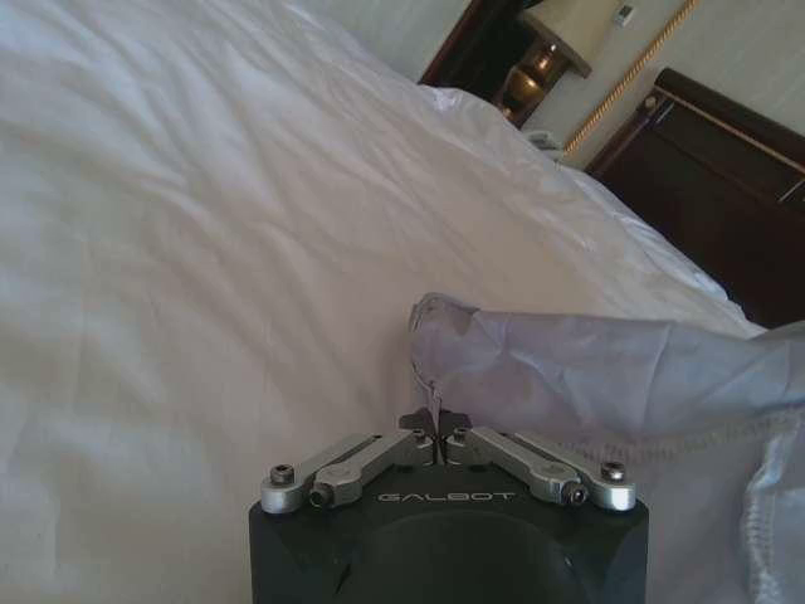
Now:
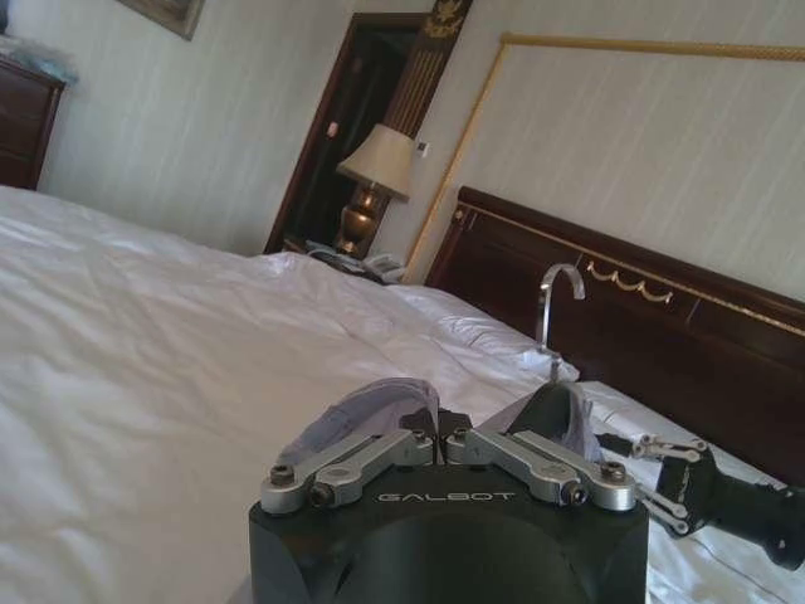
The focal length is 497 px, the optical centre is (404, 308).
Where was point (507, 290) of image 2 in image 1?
[682, 203]
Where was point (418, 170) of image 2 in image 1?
[612, 40]
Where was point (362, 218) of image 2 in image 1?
[530, 83]
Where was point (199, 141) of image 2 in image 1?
out of view
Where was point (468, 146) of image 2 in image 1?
[690, 18]
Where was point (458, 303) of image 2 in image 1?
[620, 203]
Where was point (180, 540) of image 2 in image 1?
[402, 303]
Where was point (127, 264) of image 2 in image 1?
[307, 27]
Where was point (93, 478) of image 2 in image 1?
[296, 191]
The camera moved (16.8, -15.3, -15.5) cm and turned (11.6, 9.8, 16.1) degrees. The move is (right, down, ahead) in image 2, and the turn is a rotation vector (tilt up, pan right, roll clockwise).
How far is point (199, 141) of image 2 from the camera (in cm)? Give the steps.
In image 1: out of view, so can't triangulate
Depth by eye ≈ 336.9 cm
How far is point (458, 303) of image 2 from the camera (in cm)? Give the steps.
In image 1: (620, 203)
Lens distortion: small
Without the rotation = (620, 203) rotated by (-11.6, -9.8, -16.1) degrees = (501, 267)
Shift in x = 501 - 458 = 43 px
Pixels from centre = 501 - 404 = 97 px
Depth = (focal length × move right - pixels from centre × move ahead) / shift = (497 × 16.8 - 97 × (-15.5)) / 43 = (8349.6 - (-1503.5)) / 43 = 9853.1 / 43 = 229.1 cm
